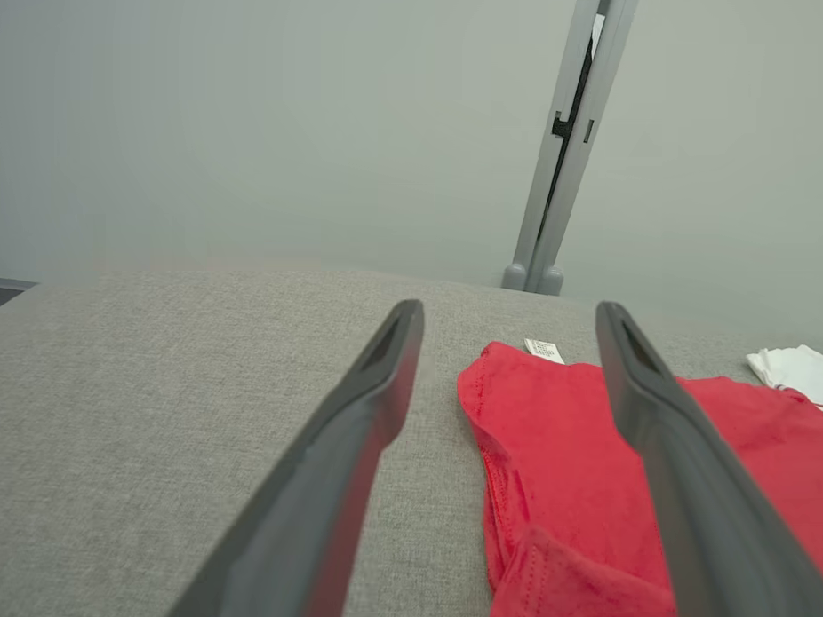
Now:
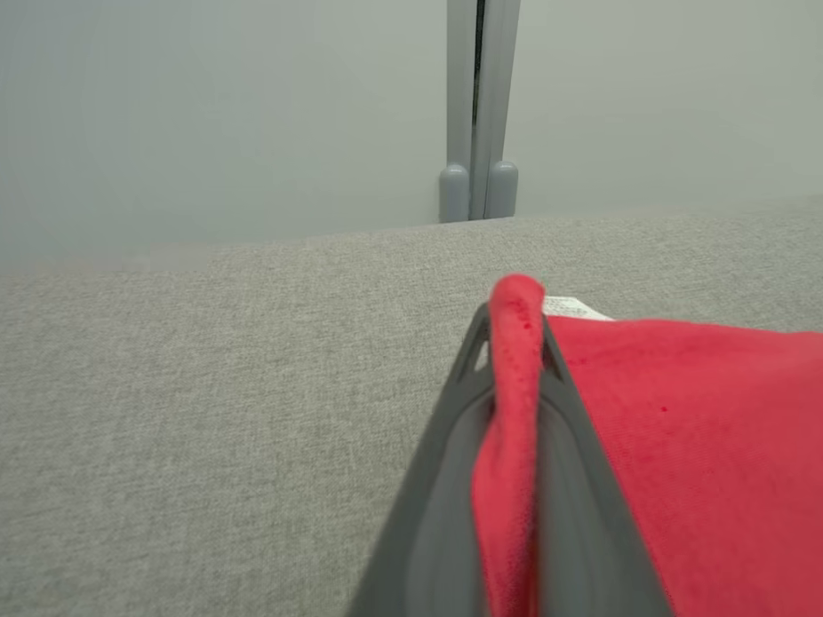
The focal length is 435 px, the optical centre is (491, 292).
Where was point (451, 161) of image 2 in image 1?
[515, 261]
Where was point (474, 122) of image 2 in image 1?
[538, 237]
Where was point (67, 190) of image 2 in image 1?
[260, 223]
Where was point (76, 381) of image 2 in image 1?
[325, 305]
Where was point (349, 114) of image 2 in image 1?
[455, 216]
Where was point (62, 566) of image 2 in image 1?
[327, 363]
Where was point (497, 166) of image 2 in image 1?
[548, 271]
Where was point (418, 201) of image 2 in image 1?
[485, 284]
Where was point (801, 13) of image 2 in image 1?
[796, 206]
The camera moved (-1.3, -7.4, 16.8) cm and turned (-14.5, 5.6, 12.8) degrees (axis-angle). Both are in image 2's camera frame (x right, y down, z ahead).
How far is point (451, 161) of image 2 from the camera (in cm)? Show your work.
In image 1: (515, 261)
Lens distortion: small
With the camera's turn undone = (515, 261) rotated by (14.5, -5.6, -12.8) degrees = (452, 147)
Disparity in y = 147 - 161 = -14 px
Pixels from centre = 147 - 292 = -145 px
Depth = (focal length * move down - pixels from centre * move ahead) / disparity = (435 * (-7.4) - (-145) * 16.8) / (-14) = (-3219 - (-2436)) / (-14) = -783 / (-14) = 55.9 cm
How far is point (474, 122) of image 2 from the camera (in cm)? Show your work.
In image 1: (538, 237)
Lens distortion: small
With the camera's turn undone = (538, 237) rotated by (14.5, -5.6, -12.8) degrees = (470, 115)
Disparity in y = 115 - 122 = -7 px, too small to triangulate
Estimated depth: about 54.4 cm
